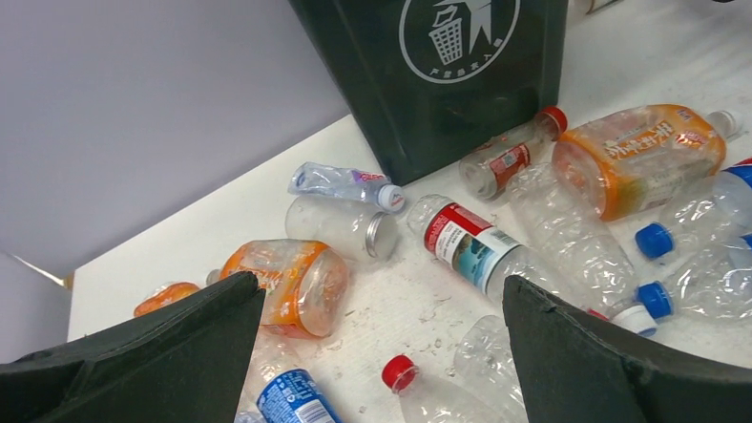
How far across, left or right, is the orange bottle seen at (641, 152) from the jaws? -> 262 mm to the right
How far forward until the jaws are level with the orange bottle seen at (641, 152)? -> roughly 260 mm
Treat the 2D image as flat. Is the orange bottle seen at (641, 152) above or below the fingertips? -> above
